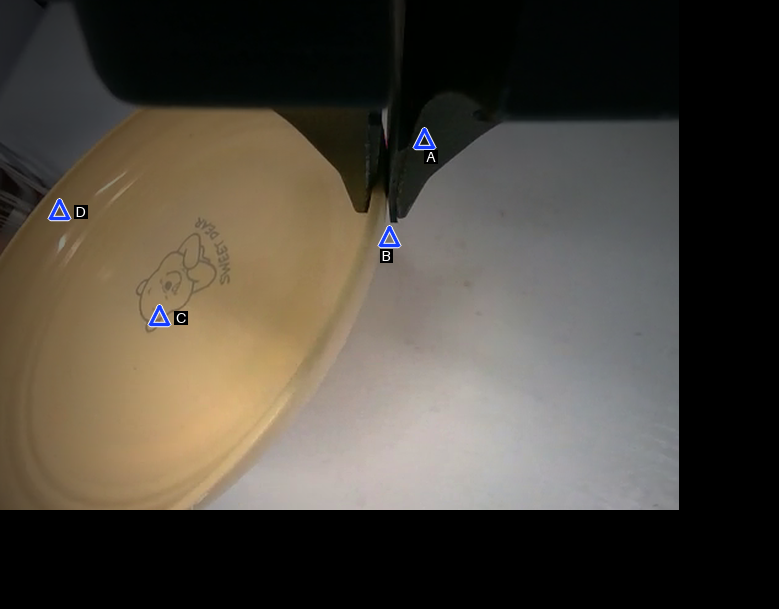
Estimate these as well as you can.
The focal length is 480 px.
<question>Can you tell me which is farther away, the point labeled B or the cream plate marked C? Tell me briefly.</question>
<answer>the point labeled B</answer>
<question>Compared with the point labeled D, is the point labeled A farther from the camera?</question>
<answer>No</answer>
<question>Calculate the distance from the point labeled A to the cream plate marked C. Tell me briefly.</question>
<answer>Around 13.6 cm.</answer>
